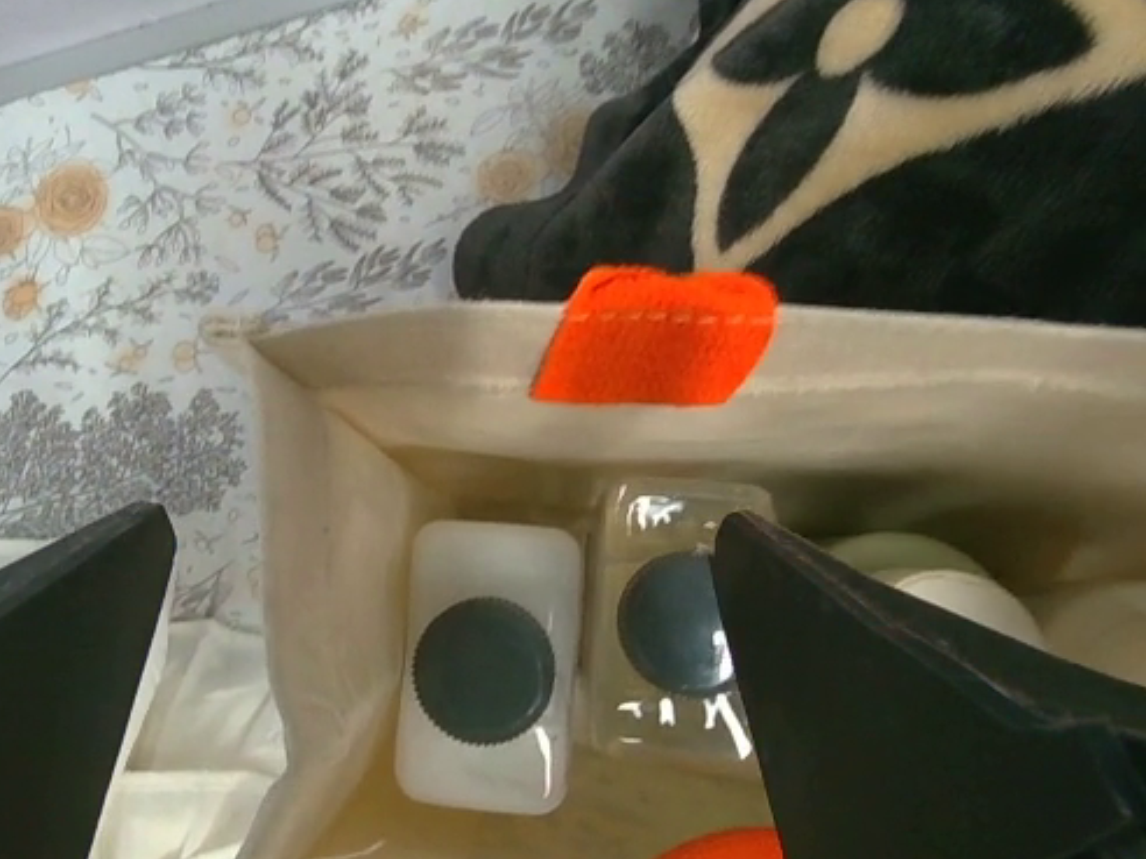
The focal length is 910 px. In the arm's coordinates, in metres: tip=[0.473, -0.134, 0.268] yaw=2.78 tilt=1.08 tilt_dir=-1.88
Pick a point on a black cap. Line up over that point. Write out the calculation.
Black cap: at (485, 657)
Going straight down, the gripper lands at: (467, 557)
Error right in the picture ≈ 0.005 m
Error up in the picture ≈ -0.026 m
Picture right, in the arm's axes = (cos(yaw), sin(yaw)) = (cos(2.78), sin(2.78)) = (-0.935, 0.354)
Picture up, in the arm's axes = (-sin(yaw), cos(yaw)) = (-0.354, -0.935)
Move = error right × picture right + error up × picture up = 0.005 × (-0.935, 0.354) + (-0.026) × (-0.354, -0.935) = (0.005, 0.026) m
New position = tip + move = (0.473, -0.134) + (0.005, 0.026) = (0.478, -0.108) m
Length of the move = √(0.005² + 0.026²) = 0.026 m
Lined up before the move (within 0.02 m)? 0.026 ≥ 0.02, so no
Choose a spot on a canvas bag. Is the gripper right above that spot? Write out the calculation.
Canvas bag: at (879, 392)
Going straight down, the gripper lands at: (467, 557)
Error right in the picture ≈ 0.085 m
Error up in the picture ≈ 0.028 m
Picture right, in the arm's axes = (cos(yaw), sin(yaw)) = (cos(2.78), sin(2.78)) = (-0.935, 0.354)
Picture up, in the arm's axes = (-sin(yaw), cos(yaw)) = (-0.354, -0.935)
Move = error right × picture right + error up × picture up = 0.085 × (-0.935, 0.354) + 0.028 × (-0.354, -0.935) = (-0.089, 0.004) m
New position = tip + move = (0.473, -0.134) + (-0.089, 0.004) = (0.384, -0.130) m
Length of the move = √((-0.089)² + 0.004²) = 0.089 m
Lined up (within 0.02 m)? 0.089 ≥ 0.02, so no
